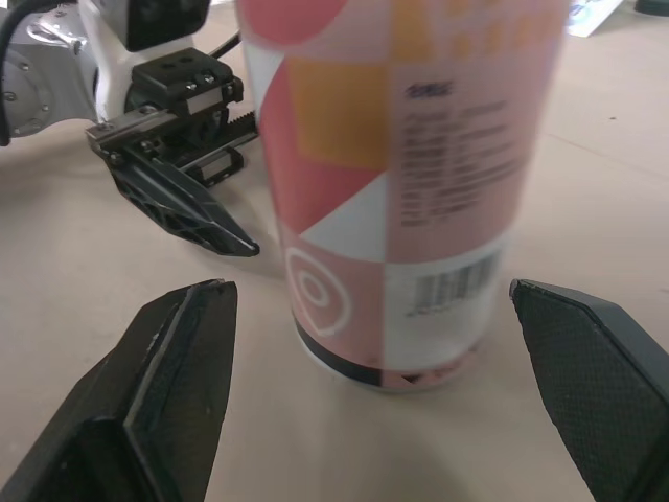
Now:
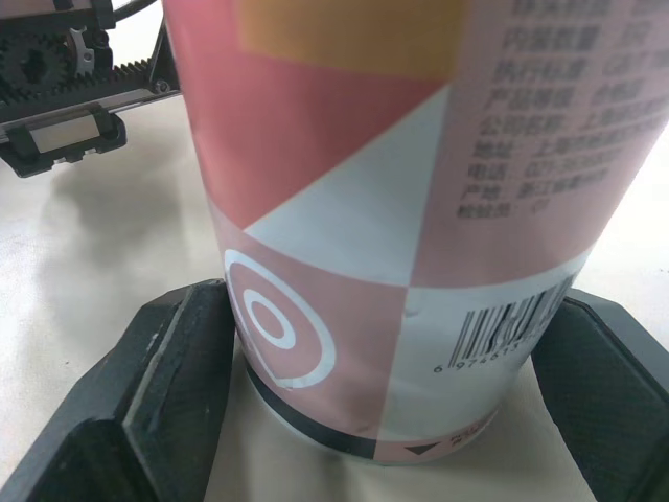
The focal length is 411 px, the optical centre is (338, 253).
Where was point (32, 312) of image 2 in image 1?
[123, 259]
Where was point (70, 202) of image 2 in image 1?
[116, 199]
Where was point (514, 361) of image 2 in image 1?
on the gripper
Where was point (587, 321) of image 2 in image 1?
on the gripper
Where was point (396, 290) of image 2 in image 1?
moved
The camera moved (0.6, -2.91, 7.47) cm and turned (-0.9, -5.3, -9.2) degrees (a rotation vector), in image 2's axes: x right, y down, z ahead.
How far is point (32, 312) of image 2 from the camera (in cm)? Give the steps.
In image 1: (123, 259)
Lens distortion: small
Without the rotation = (123, 259) rotated by (0.9, 5.3, 9.2) degrees = (171, 222)
Disparity in x = 171 - 32 = 139 px
Pixels from centre = 171 - 338 = -167 px
Depth = (focal length × move right - pixels from centre × move ahead) / disparity = (411 × 0.6 - (-167) × 7.47) / 139 = (246.6 - (-1247.49)) / 139 = 1494.09 / 139 = 10.7 cm
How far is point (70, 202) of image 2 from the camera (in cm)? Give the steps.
In image 1: (116, 199)
Lens distortion: small
Without the rotation = (116, 199) rotated by (0.9, 5.3, 9.2) degrees = (174, 164)
Disparity in x = 174 - 70 = 104 px
Pixels from centre = 174 - 338 = -164 px
Depth = (focal length × move right - pixels from centre × move ahead) / disparity = (411 × 0.6 - (-164) × 7.47) / 104 = (246.6 - (-1225.08)) / 104 = 1471.68 / 104 = 14.2 cm
